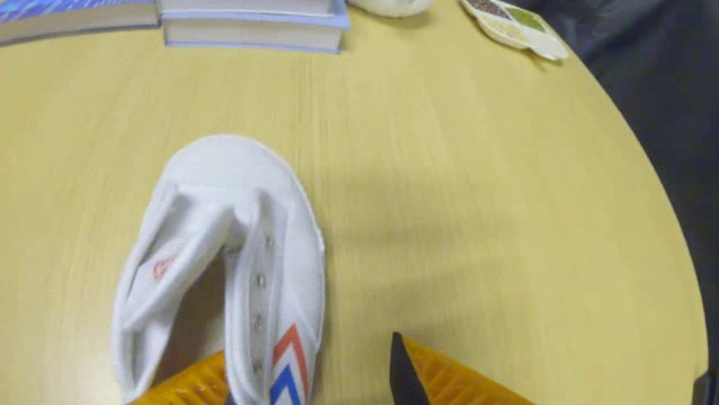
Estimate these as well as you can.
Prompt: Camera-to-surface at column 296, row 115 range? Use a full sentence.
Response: The depth at the surface at column 296, row 115 is 26.4 centimetres.

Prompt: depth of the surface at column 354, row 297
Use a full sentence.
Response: The surface at column 354, row 297 has a depth from the camera of 19.8 centimetres.

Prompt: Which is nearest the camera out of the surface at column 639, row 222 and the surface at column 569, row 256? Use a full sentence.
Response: Depth-wise, of the surface at column 639, row 222 and the surface at column 569, row 256, the nearer is the surface at column 569, row 256.

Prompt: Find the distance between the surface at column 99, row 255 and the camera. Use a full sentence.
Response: Looking through the camera, the surface at column 99, row 255 is about 17.0 centimetres away.

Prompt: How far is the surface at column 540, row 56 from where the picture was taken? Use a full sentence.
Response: The camera sees the surface at column 540, row 56 at a depth of 45.0 centimetres.

